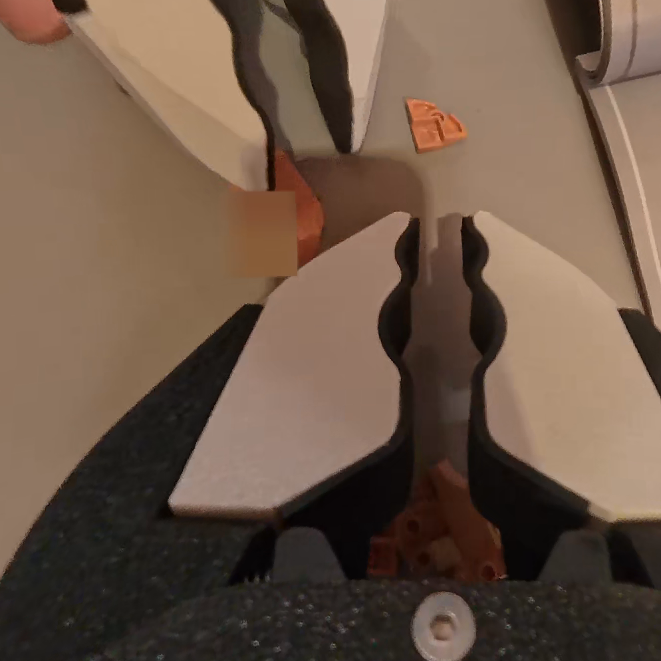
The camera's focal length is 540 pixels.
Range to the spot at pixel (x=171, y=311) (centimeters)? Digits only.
17.9
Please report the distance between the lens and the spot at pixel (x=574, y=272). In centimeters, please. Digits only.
9.6
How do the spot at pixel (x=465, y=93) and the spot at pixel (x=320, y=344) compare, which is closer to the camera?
spot at pixel (x=320, y=344)
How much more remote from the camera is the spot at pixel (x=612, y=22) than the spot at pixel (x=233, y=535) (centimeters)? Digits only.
5.2
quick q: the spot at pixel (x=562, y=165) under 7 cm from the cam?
no
